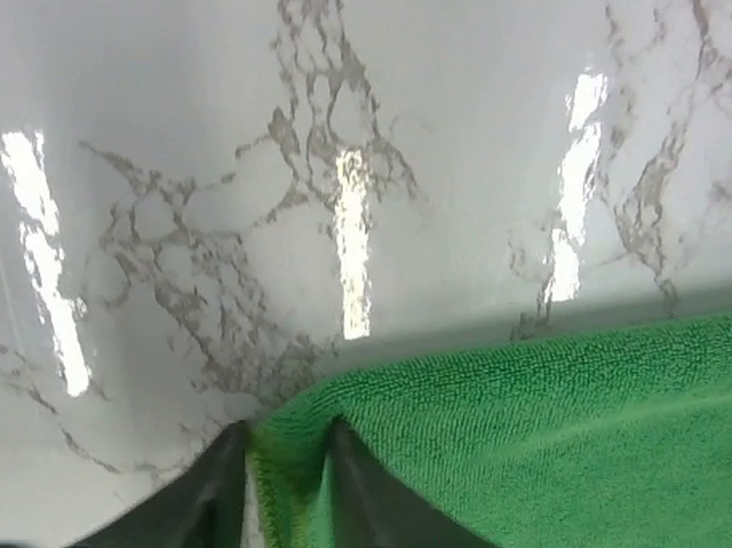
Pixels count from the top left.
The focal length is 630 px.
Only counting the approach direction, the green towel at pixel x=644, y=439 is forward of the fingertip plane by 0.012 m.
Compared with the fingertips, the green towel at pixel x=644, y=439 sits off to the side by 0.099 m right.
